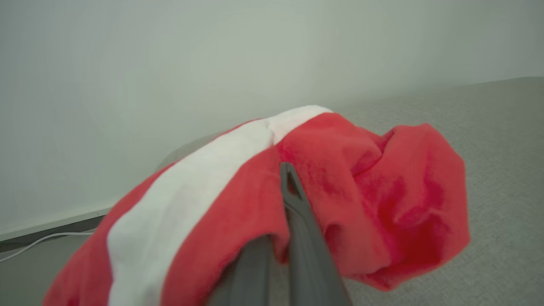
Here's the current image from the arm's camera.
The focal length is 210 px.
How much distance separates the camera from the spot at 104,104?
=> 0.361 m
How far is the spot at 180,36 from me, looking through this camera?
=> 0.326 m
How far does the spot at 171,63 sit from the spot at 103,58?
=> 0.101 m
Find the distance between the spot at 104,104 and the spot at 180,36.
=> 0.184 m
How far from the camera would you say the spot at 171,63 is?
=> 0.349 m
Between the spot at 109,108 and the spot at 115,99, what's the distance?
=> 0.021 m
Camera distance of the spot at 115,99?
=> 0.361 m
